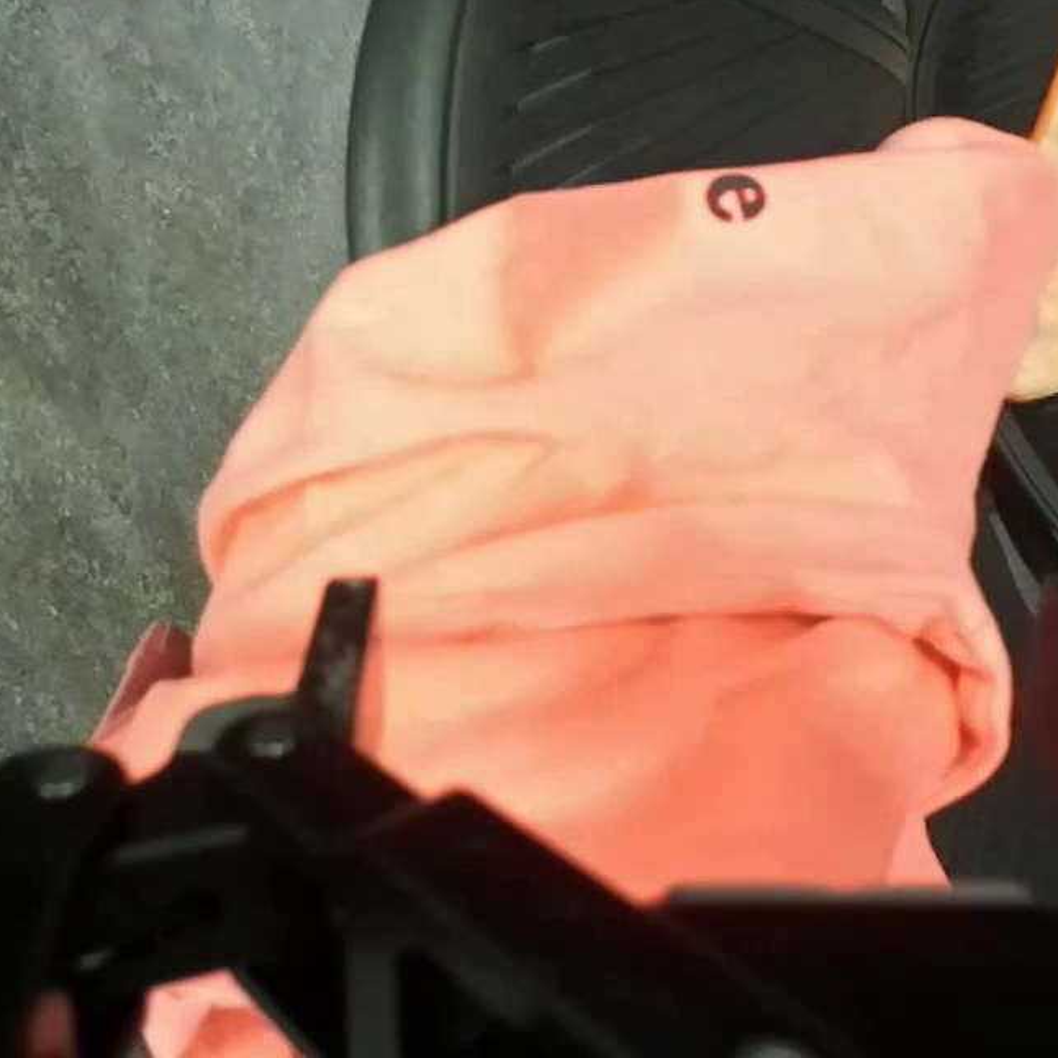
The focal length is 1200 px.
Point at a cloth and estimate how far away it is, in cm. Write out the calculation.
Pixel: (624, 416)
Edges: (233, 443), (971, 531)
Apparent size = sqrt((971 - 233)**2 + (531 - 443)**2) = 743 px
Actual size ~ 14.6 cm
Depth = focal length * actual size / apparent size = 1200 * 14.6 / 743 = 23.6 cm
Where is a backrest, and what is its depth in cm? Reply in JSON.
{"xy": [595, 48], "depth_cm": 26.6}
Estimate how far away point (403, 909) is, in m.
0.089
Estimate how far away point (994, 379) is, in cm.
28.2
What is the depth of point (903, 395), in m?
0.249
